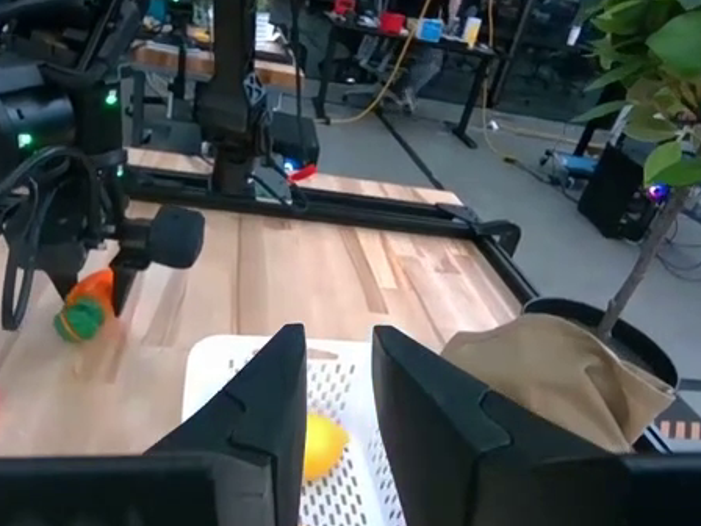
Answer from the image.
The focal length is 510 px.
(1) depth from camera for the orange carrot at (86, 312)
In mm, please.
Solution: The depth of the orange carrot at (86, 312) is 402 mm.
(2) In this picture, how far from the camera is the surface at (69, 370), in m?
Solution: The camera is separated from the surface at (69, 370) by 0.384 m.
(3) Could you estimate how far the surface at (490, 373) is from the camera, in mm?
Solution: The camera sees the surface at (490, 373) at a depth of 409 mm.
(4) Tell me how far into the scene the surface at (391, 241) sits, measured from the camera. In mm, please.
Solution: Looking through the camera, the surface at (391, 241) is about 720 mm away.
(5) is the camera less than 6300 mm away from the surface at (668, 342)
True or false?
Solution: True
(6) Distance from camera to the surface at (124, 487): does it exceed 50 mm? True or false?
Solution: False
